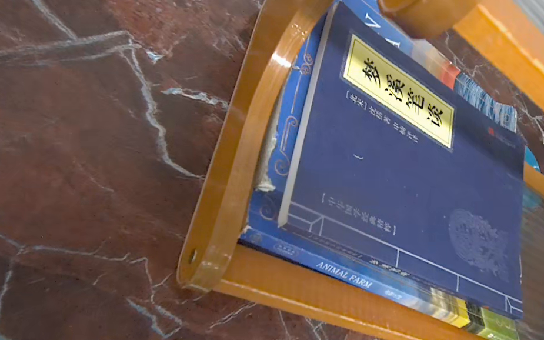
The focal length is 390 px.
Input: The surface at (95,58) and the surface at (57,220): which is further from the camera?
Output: surface at (95,58)
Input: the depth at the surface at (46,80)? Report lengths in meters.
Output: 0.200
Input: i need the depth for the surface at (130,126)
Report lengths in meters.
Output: 0.209
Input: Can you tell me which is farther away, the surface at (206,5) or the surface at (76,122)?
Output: surface at (206,5)
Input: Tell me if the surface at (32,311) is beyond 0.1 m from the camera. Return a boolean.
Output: True
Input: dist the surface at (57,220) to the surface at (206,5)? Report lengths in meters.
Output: 0.143
